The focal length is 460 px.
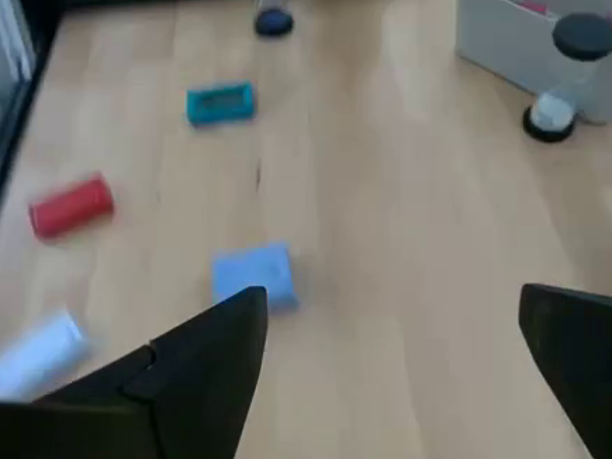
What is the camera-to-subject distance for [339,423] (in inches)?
11.82

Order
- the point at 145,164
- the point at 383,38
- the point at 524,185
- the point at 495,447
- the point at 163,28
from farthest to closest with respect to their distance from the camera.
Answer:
the point at 163,28, the point at 383,38, the point at 145,164, the point at 524,185, the point at 495,447

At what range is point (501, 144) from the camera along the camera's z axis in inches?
15.70

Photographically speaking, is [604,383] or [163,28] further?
[163,28]

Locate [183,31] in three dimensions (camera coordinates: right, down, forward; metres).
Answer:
(-0.137, -0.224, 0.538)

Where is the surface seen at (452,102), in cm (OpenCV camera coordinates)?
(14.2, -12.3, 43.2)

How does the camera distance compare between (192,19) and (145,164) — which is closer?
(145,164)

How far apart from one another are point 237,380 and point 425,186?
1.067ft

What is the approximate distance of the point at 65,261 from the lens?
1.299 ft

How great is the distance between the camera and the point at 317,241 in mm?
373

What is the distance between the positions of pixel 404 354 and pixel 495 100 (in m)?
0.265

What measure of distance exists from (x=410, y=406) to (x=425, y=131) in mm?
243

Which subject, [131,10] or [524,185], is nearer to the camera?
[524,185]

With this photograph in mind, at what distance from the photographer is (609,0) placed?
43.0 centimetres

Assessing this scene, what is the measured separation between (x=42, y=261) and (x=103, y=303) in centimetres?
7.3

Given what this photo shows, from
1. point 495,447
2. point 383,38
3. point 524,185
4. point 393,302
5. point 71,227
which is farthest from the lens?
point 383,38

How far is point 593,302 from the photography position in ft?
0.258

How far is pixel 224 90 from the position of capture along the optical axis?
1.494 ft

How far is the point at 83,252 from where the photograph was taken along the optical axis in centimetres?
39.8

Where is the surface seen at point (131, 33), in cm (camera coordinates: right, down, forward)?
(-19.8, -22.5, 54.9)

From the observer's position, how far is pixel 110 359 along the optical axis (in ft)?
1.137

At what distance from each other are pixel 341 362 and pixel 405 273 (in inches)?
3.28

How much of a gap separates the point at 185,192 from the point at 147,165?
53 millimetres
